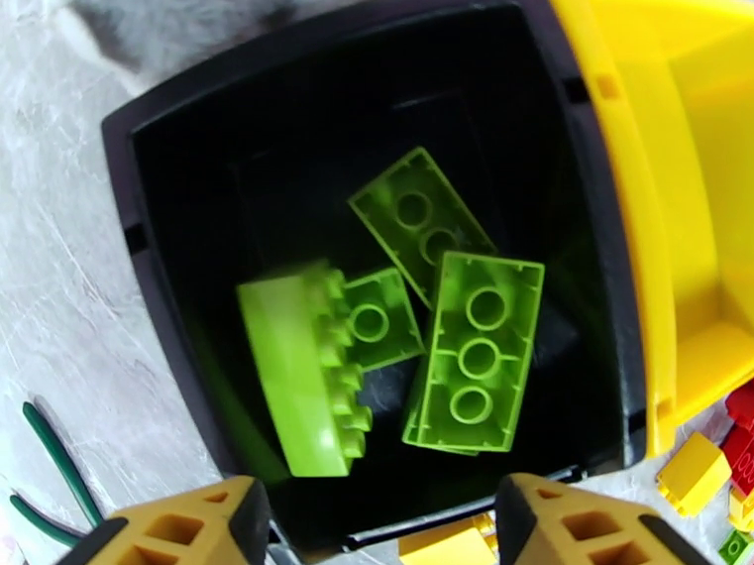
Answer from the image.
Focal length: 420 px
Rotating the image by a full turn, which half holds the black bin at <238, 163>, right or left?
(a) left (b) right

a

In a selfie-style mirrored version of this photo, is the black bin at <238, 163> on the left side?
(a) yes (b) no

b

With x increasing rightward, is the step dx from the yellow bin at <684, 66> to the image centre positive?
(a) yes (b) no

b

